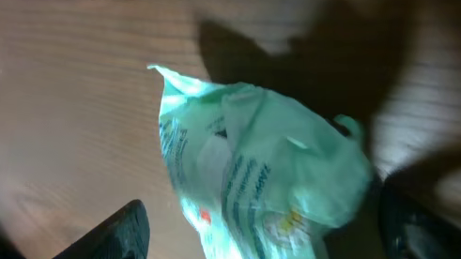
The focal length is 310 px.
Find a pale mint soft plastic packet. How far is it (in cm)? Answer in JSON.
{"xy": [270, 175], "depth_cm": 7.3}
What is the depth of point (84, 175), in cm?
21.1
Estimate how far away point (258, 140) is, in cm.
7.7
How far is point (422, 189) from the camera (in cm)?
9.0
